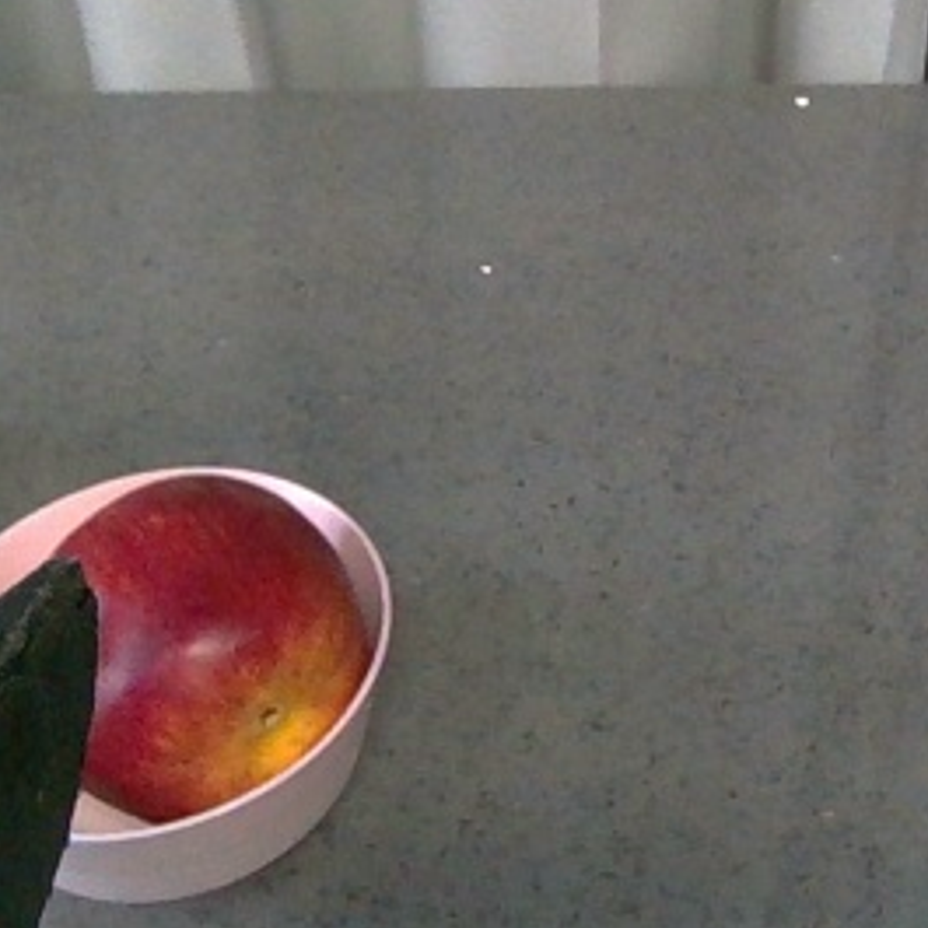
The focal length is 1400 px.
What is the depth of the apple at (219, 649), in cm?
33.0
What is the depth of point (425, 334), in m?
0.532
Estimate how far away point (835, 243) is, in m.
0.586
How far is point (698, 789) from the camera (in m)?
0.359
